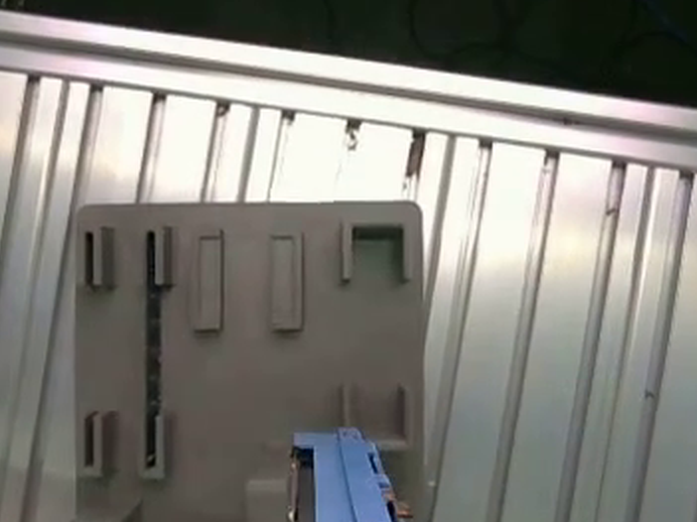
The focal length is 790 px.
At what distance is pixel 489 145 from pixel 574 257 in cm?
8.4

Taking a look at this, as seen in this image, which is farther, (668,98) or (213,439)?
(668,98)

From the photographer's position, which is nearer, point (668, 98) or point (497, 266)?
point (497, 266)

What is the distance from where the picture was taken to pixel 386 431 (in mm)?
447

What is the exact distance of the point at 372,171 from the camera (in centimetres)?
47.7

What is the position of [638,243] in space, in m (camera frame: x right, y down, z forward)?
(0.171, -0.010, 0.477)

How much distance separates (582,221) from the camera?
47.7 centimetres

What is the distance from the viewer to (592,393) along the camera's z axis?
1.544 feet

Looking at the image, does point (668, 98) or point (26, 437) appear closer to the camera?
point (26, 437)

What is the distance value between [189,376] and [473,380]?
16.8cm

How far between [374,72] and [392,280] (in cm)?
12.6

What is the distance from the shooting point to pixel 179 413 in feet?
1.494

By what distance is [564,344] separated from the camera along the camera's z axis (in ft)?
1.552

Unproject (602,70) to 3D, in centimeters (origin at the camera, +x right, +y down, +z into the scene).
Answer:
(41.0, -30.8, 131.3)

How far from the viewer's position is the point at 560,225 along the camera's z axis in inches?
18.77

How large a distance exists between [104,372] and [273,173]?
0.512 ft

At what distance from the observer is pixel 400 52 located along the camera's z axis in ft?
4.325

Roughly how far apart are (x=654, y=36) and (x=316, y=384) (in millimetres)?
1089

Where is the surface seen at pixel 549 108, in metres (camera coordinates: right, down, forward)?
(0.118, -0.090, 0.477)

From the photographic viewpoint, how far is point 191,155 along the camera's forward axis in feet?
1.564

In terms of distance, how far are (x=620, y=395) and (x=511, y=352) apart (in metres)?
0.069
